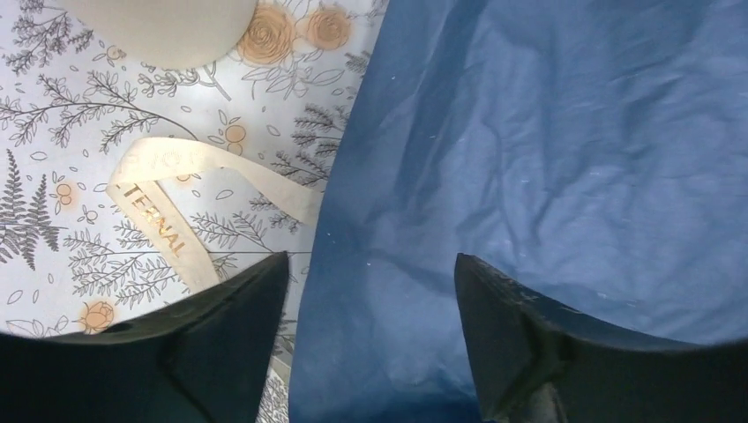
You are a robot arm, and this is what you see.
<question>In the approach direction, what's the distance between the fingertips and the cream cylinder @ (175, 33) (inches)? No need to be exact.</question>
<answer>That'd be 5 inches.</answer>
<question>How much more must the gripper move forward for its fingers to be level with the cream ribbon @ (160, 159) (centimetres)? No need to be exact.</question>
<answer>9 centimetres along the approach axis.</answer>
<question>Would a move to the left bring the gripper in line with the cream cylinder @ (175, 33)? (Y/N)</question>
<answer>Y</answer>
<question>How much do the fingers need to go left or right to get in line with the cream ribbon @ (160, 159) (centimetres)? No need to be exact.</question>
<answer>Roughly 13 centimetres left for the cream ribbon @ (160, 159).</answer>
